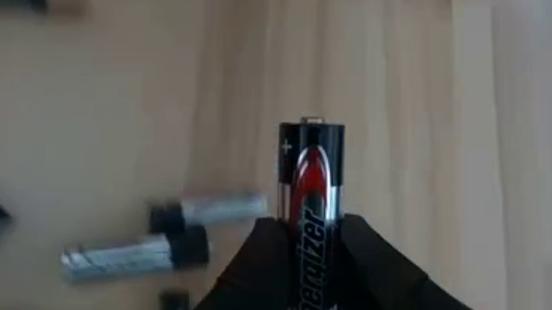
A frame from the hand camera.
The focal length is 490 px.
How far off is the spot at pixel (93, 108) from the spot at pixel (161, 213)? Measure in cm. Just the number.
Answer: 4.6
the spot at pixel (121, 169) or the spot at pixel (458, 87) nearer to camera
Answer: spot at pixel (121, 169)
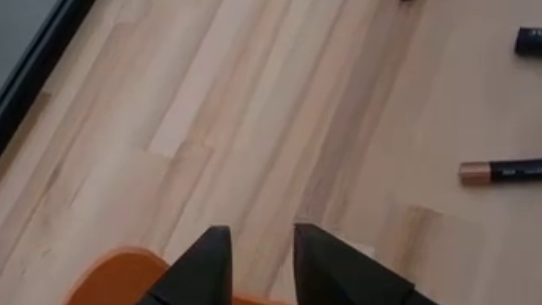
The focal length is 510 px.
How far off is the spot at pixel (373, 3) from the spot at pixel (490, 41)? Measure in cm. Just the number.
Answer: 7.6
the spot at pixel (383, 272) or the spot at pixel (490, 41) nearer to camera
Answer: spot at pixel (383, 272)
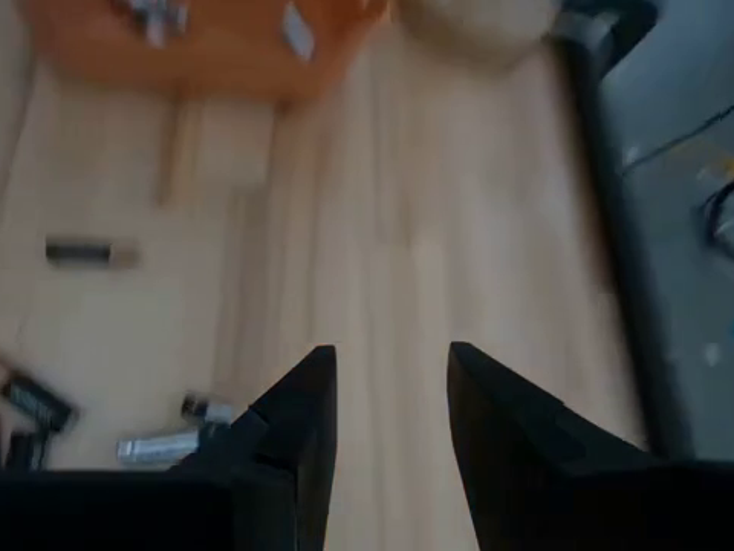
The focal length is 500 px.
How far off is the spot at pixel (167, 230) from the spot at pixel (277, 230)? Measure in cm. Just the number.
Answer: 6.2
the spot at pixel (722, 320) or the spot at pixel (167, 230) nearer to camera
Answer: spot at pixel (167, 230)
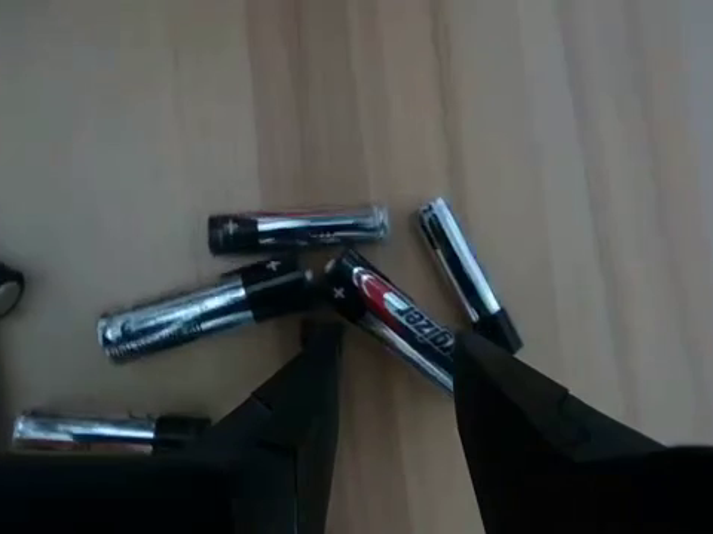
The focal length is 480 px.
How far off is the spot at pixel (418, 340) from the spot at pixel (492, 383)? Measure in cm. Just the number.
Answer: 3.7
